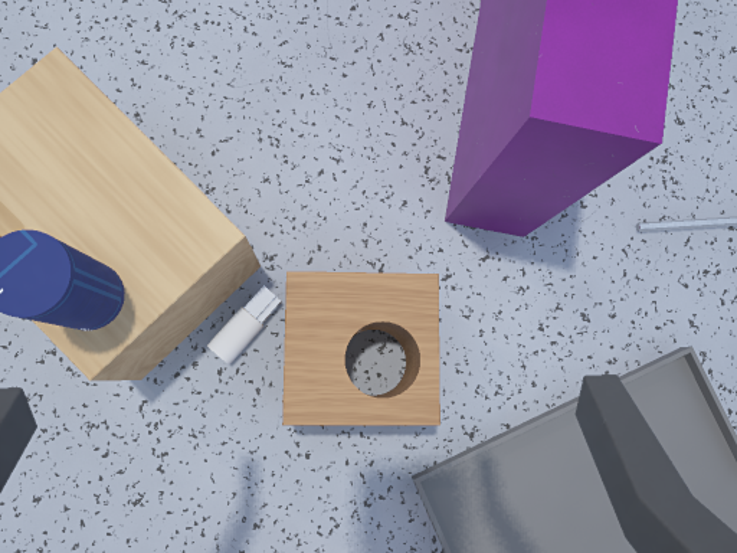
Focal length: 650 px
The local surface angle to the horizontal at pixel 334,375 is 0 degrees.
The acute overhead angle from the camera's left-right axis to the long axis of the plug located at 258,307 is 50 degrees.
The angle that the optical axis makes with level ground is 80 degrees.
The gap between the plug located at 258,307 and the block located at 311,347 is 0.4 centimeters.
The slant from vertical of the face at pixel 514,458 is 90 degrees.
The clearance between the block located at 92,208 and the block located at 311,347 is 1.9 centimeters.
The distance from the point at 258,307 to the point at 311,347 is 5.1 centimeters.
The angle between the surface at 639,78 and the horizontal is 0 degrees.
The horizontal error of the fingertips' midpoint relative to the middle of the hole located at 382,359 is 3.3 centimeters.
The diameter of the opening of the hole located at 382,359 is 3.4 centimeters.
